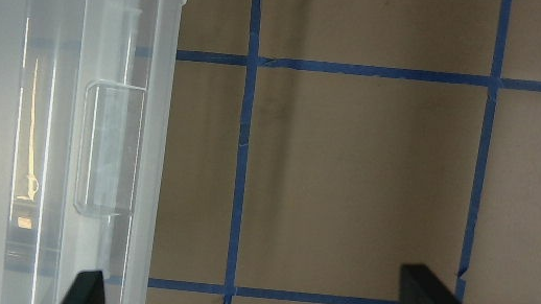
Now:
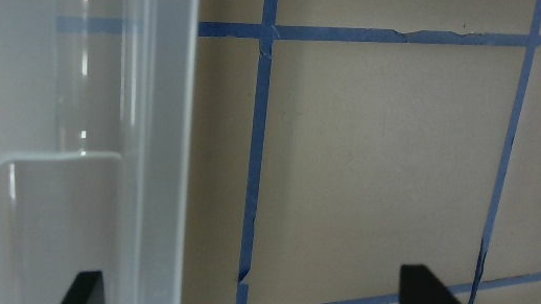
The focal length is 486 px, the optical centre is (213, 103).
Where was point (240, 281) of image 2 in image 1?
[460, 277]
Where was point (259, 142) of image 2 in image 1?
[483, 165]
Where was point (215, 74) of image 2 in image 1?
[453, 110]
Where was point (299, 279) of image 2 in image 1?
[509, 286]
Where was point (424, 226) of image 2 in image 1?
out of view
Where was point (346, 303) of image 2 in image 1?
out of view
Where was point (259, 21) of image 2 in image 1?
[488, 74]
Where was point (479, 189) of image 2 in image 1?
out of view
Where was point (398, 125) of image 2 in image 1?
out of view
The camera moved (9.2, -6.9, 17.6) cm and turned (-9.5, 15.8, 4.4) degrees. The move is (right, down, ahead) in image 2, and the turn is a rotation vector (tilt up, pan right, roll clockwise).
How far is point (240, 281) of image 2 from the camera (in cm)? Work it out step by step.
In image 1: (460, 277)
Lens distortion: small
Without the rotation = (460, 277) rotated by (9.5, -15.8, -4.4) degrees = (310, 167)
Parallax in y = 167 - 281 = -114 px
Pixels from centre = 167 - 103 = 64 px
Depth = (focal length × move down - pixels from centre × move ahead) / parallax = (486 × (-6.9) - 64 × 17.6) / (-114) = (-3353.4 - 1126.4) / (-114) = -4479.8 / (-114) = 39.3 cm
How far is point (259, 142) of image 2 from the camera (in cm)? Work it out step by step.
In image 1: (483, 165)
Lens distortion: small
Without the rotation = (483, 165) rotated by (9.5, -15.8, -4.4) degrees = (327, 68)
Parallax in y = 68 - 142 = -74 px
Pixels from centre = 68 - 103 = -35 px
Depth = (focal length × move down - pixels from centre × move ahead) / parallax = (486 × (-6.9) - (-35) × 17.6) / (-74) = (-3353.4 - (-616)) / (-74) = -2737.4 / (-74) = 37.0 cm
